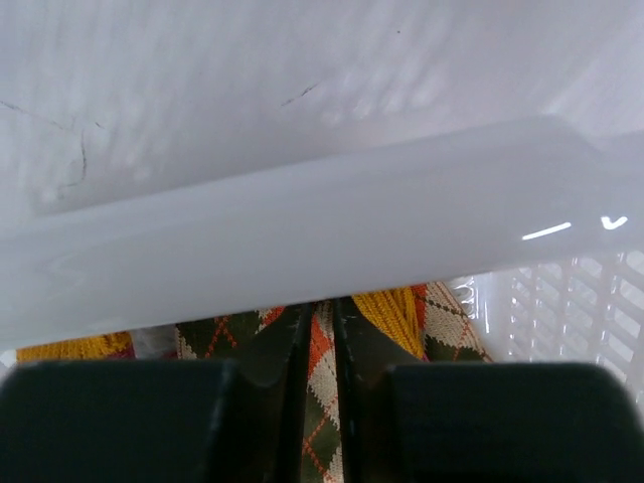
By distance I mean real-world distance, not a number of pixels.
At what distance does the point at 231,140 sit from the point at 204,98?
0.016 m

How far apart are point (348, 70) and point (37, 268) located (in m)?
0.133

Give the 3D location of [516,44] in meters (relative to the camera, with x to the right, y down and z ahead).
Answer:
(0.059, -0.061, 0.119)

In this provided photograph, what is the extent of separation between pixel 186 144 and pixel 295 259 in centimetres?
5.5

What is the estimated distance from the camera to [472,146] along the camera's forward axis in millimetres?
136

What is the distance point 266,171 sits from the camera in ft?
0.472

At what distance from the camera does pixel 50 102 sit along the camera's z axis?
0.129 m

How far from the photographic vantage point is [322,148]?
0.443 feet

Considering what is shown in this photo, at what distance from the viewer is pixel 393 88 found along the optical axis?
4.89 inches

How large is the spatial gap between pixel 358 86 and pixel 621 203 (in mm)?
105

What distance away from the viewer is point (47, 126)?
133 mm

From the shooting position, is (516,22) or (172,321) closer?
(516,22)

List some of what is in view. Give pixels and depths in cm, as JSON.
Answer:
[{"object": "white basket", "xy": [303, 236], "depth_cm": 13.8}]

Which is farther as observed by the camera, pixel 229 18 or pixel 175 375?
pixel 229 18

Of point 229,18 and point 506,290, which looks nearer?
point 229,18

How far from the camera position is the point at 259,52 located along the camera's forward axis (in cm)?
11.9

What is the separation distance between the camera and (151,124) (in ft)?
0.432

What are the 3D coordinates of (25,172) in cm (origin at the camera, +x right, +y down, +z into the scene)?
(-10.9, -2.6, 14.2)
